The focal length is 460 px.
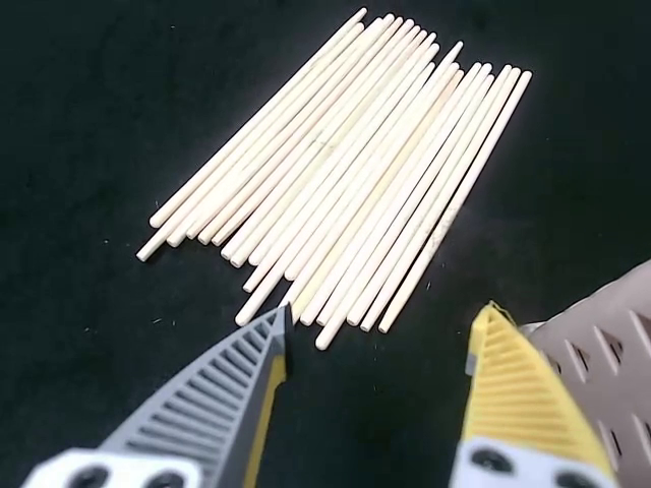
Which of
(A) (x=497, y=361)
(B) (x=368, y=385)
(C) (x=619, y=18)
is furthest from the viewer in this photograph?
(C) (x=619, y=18)

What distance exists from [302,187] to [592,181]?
0.514 ft

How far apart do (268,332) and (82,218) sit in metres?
0.13

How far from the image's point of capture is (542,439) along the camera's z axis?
0.09 m

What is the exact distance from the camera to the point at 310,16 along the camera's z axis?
0.28m

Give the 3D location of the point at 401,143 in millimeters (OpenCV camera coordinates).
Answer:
(45, -49, 242)

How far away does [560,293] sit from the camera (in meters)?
0.22

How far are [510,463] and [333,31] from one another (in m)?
0.26

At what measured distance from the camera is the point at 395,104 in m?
0.25

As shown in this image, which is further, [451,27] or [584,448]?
[451,27]

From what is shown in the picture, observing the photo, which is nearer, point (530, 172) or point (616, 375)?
point (616, 375)

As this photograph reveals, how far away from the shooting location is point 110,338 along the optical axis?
18.5 cm

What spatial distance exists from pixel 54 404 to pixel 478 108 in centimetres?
24.8

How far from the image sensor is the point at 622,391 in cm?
13.4

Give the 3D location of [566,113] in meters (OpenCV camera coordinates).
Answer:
(0.145, -0.072, 0.269)

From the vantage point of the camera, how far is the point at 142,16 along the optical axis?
266mm

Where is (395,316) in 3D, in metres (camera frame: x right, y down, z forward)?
(0.035, 0.034, 0.201)

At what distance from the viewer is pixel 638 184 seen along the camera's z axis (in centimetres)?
25.2

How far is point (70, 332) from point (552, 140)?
25.7 cm

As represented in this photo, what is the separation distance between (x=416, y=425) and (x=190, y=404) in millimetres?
119

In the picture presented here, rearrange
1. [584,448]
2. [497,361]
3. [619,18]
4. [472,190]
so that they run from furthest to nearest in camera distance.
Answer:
1. [619,18]
2. [472,190]
3. [497,361]
4. [584,448]

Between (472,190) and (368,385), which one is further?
(472,190)

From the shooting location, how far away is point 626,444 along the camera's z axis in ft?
0.43
